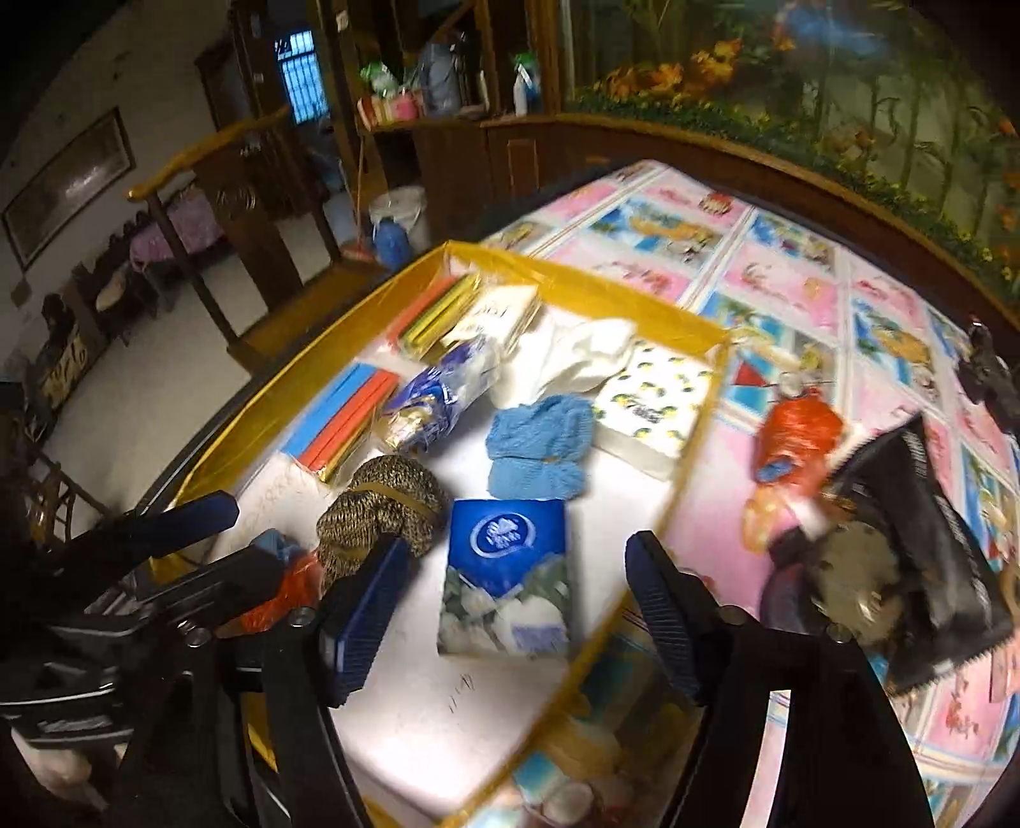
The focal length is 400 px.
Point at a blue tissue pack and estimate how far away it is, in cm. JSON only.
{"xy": [508, 588], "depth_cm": 14.3}
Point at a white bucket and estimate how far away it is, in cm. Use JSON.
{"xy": [401, 205], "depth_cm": 150.7}
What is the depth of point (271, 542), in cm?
15.8
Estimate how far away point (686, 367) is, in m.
0.20
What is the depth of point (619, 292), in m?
0.22
